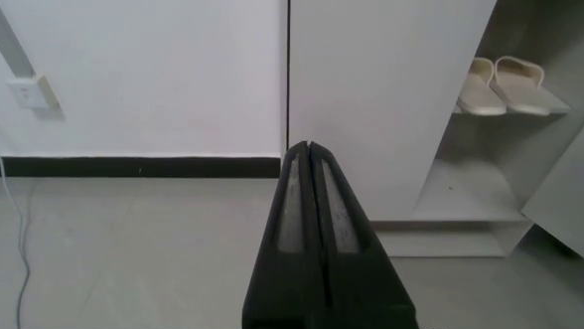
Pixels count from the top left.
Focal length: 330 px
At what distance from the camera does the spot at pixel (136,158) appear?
77.7 centimeters
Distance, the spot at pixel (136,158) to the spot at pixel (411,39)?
66.6 centimeters
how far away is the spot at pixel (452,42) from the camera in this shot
39.2 centimeters
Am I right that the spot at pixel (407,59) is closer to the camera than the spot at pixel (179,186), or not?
yes
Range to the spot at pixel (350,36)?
38.2 centimeters
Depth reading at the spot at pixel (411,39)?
38.8 centimeters
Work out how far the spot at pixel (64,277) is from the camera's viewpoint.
63.9 centimeters
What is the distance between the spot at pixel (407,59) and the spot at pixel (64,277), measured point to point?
74.9 centimeters
